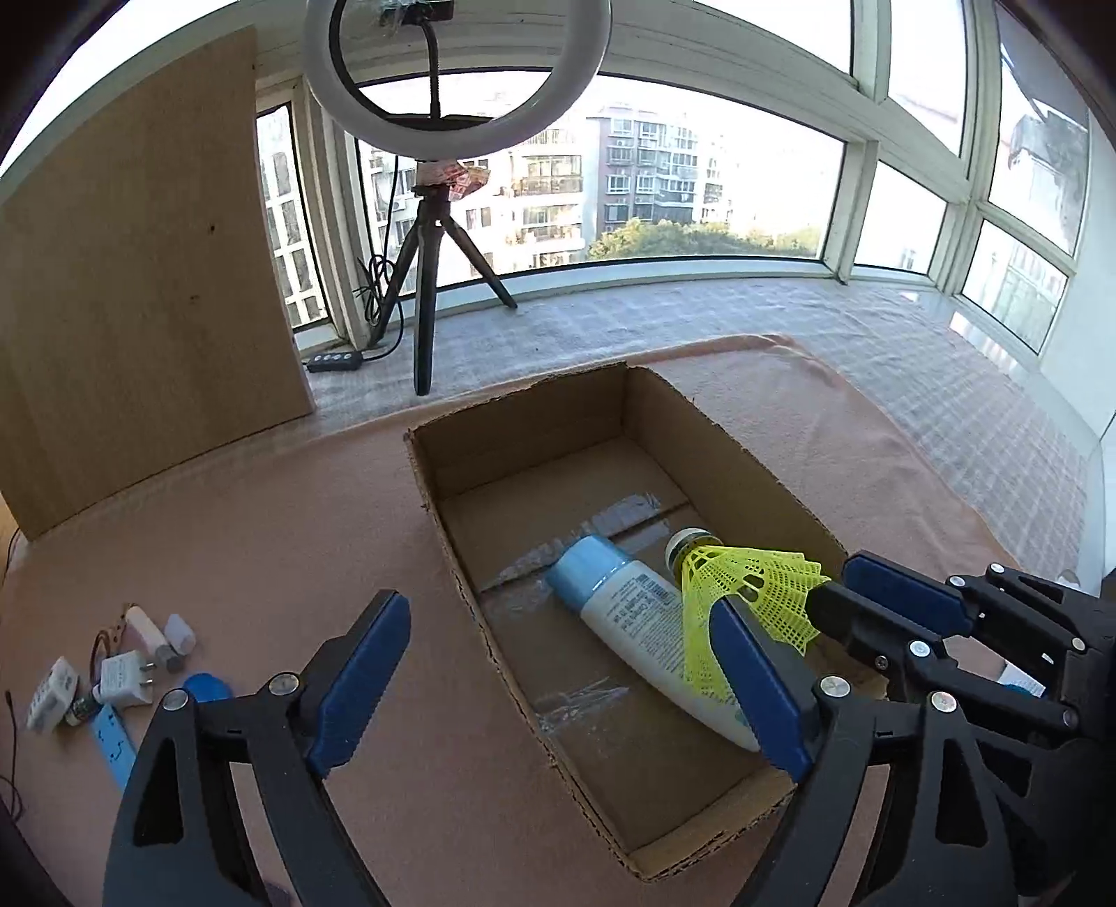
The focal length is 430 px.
(1) Which direction should the yellow shuttlecock be nudged, left or right, to bring it sideways toward the blue cap seen at x=594, y=559 in the picture?
Solution: Left.
(2) Suppose the image is cut in two down the middle and only the left piece is saved. Is the yellow shuttlecock in the saved piece?
Solution: No.
